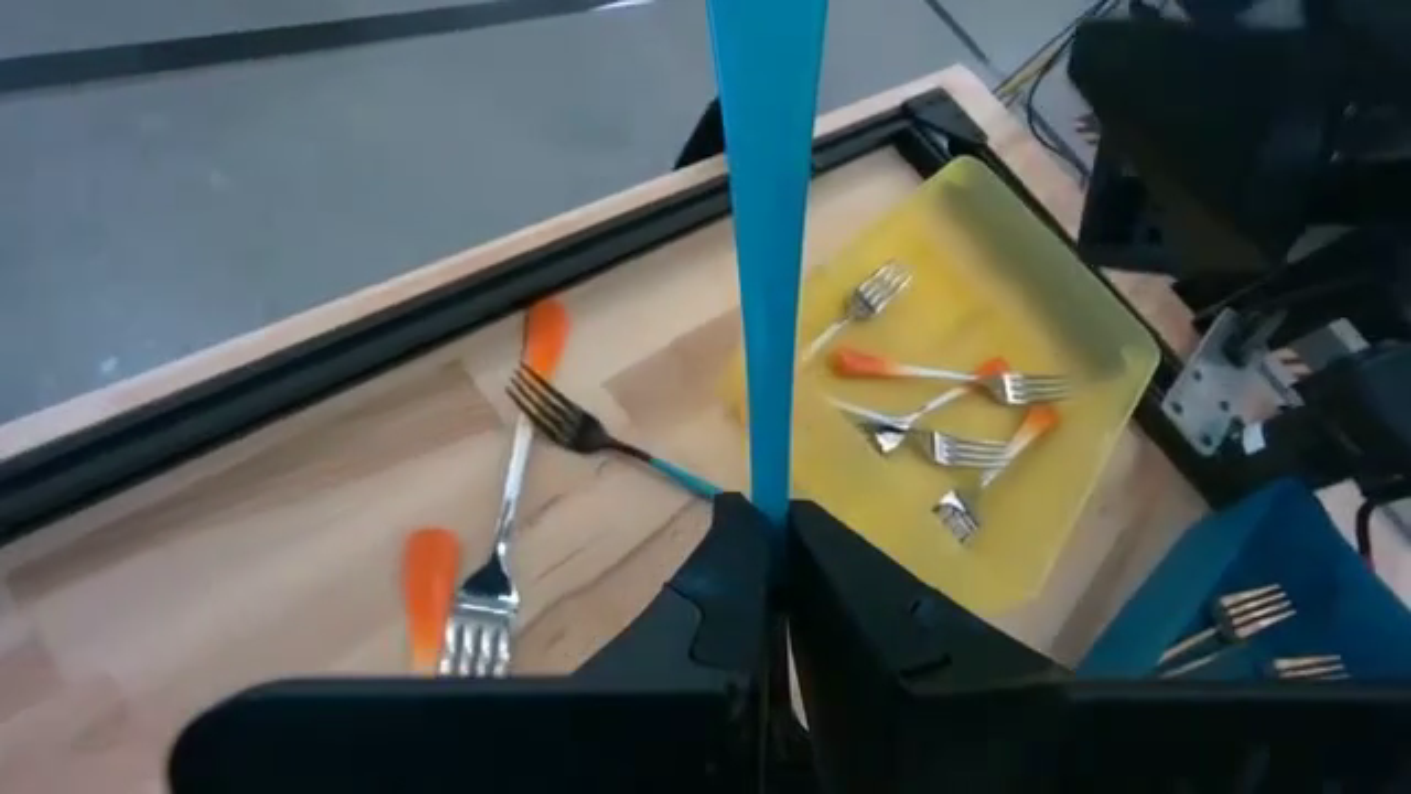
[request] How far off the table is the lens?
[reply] The lens's height over the table is 12.2 inches.
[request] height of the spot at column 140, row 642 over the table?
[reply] Measured up from the table, the spot at column 140, row 642 is at 0.0 inches.
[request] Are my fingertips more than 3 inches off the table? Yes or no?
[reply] Yes
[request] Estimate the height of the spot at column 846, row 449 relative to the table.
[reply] Relative to the table, the height of the spot at column 846, row 449 is 1.9 inches.
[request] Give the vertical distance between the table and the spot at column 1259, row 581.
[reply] Relative to the table, the height of the spot at column 1259, row 581 is 0.6 inches.
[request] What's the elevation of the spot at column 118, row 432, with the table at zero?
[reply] Relative to the table, the height of the spot at column 118, row 432 is 0.7 inches.
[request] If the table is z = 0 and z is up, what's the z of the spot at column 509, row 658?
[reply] Measured up from the table, the spot at column 509, row 658 is at 0.0 inches.
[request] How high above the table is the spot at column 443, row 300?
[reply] Relative to the table, the height of the spot at column 443, row 300 is 0.6 inches.
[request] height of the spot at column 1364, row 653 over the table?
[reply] The spot at column 1364, row 653 is 1.3 inches above the table.
